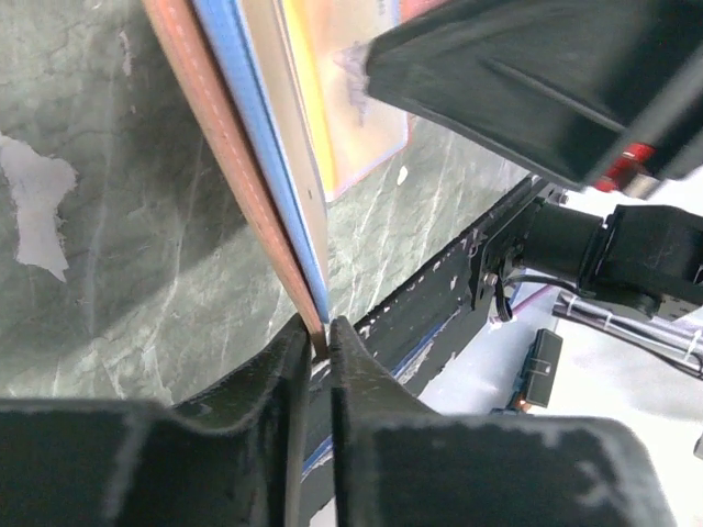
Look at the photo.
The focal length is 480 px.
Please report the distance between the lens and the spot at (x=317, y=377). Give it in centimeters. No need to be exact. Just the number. 25
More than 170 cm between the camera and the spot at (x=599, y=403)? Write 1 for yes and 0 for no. 0
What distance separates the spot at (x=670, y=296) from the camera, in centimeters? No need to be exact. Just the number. 35
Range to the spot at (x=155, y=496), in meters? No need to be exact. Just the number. 0.04
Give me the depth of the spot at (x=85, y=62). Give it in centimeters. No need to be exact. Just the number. 12
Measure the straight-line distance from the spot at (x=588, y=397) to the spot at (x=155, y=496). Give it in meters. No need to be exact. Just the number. 1.14
